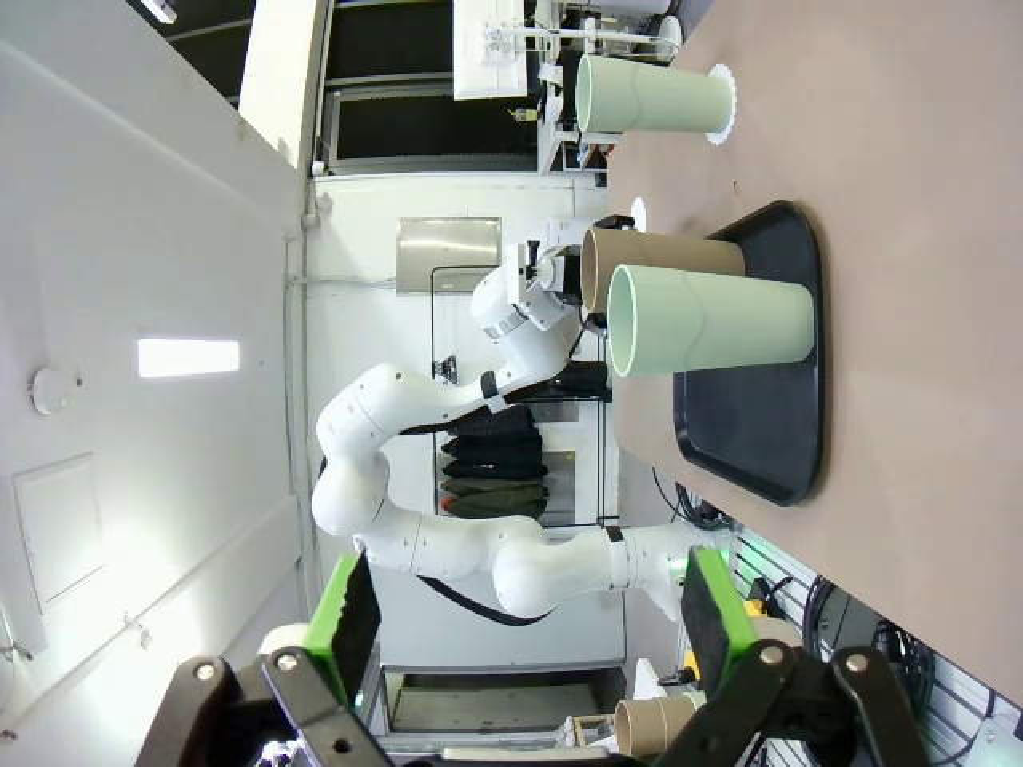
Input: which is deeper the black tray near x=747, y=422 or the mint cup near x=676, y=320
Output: The black tray is more distant.
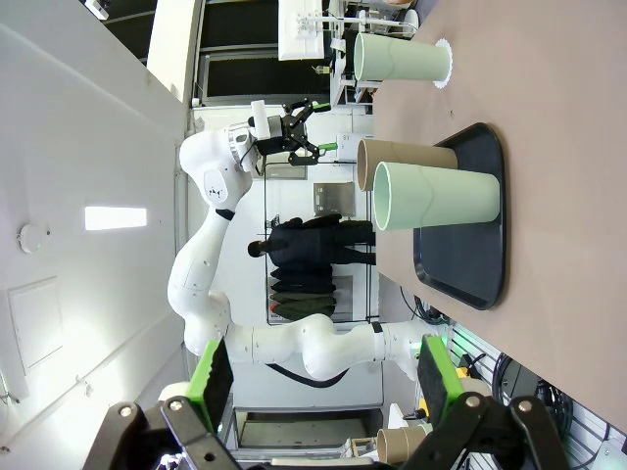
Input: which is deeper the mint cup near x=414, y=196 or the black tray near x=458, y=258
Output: The black tray is more distant.
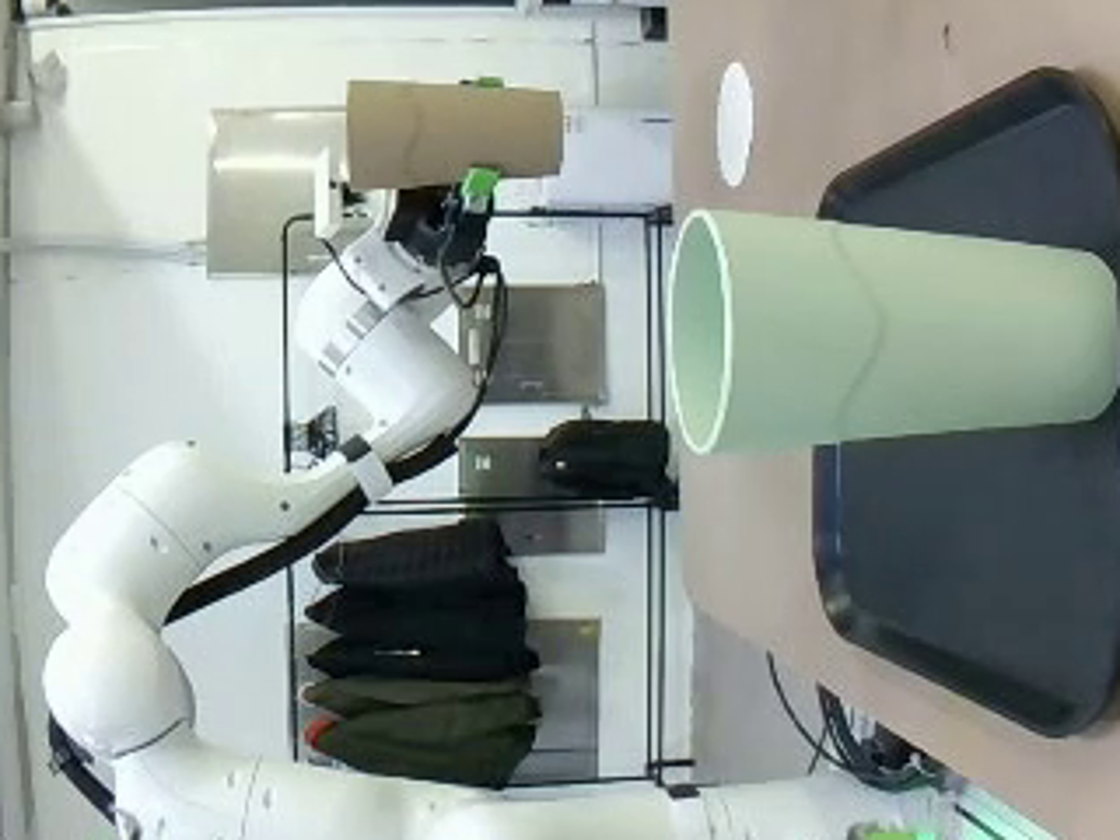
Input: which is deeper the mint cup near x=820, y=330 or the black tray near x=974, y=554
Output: The black tray is more distant.
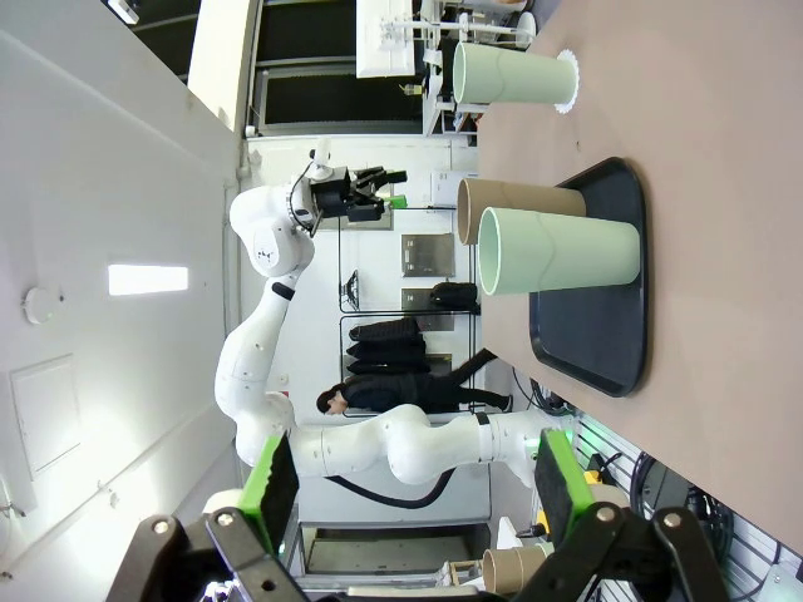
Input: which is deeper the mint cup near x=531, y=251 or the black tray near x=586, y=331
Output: The black tray is more distant.
